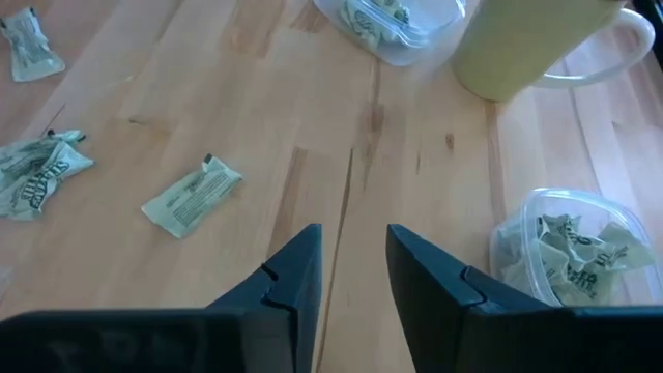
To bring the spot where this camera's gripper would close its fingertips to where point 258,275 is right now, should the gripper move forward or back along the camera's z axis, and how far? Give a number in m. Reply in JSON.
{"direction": "back", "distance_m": 0.038}

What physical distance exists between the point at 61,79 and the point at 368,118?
23.3cm

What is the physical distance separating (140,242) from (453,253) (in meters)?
0.208

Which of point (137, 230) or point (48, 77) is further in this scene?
point (48, 77)

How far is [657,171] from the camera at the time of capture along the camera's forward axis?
1.052ft

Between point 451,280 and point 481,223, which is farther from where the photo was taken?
point 481,223

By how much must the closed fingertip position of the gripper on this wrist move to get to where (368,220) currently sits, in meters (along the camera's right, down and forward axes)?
(0.017, 0.006, 0.132)

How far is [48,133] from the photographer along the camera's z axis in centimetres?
20.5

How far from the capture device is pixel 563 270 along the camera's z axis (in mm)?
193

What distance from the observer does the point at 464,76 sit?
316 millimetres

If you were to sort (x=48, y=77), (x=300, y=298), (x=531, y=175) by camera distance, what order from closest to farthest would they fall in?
(x=300, y=298)
(x=48, y=77)
(x=531, y=175)

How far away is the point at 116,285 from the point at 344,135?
0.603 ft

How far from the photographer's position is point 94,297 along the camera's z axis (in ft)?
0.614

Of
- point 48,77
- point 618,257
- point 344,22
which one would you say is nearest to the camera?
point 618,257

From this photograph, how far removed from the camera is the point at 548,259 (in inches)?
7.70

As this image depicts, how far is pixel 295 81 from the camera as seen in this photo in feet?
0.942

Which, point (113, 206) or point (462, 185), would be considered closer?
point (113, 206)

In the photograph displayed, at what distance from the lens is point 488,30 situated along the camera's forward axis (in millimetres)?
276

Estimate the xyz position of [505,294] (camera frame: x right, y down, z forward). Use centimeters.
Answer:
(3.4, 2.1, 6.5)

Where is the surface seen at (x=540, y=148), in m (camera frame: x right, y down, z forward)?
(0.192, -0.033, 0.306)

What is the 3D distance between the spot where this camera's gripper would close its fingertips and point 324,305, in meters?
0.115

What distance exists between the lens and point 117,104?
245mm

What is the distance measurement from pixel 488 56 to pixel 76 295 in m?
0.341

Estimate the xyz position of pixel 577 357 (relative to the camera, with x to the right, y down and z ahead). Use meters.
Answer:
(0.028, 0.020, 0.038)

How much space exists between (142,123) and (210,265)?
0.117 metres

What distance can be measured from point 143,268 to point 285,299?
173 millimetres

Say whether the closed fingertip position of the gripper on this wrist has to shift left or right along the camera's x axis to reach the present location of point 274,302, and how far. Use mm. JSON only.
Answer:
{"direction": "left", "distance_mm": 20}
